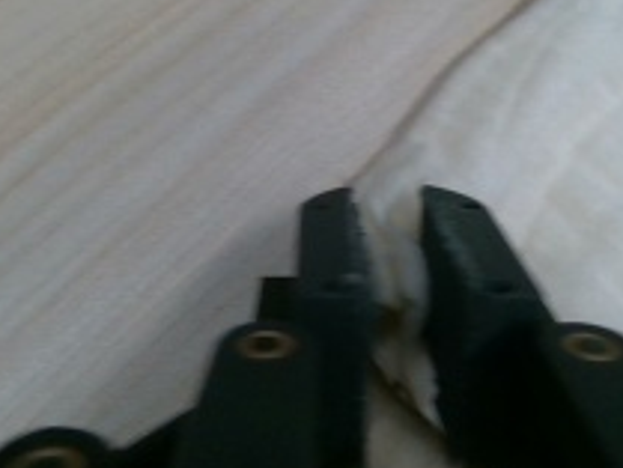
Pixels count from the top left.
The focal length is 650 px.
What's the camera's distance to the point at (338, 412)?

0.076 meters.

Along the viewing direction, how far away is the point at (153, 356)?

0.111 meters.

How far away does the point at (275, 162) sit from the point where this was shot?

0.121 meters.

distance camera the point at (67, 46)

0.128 meters.

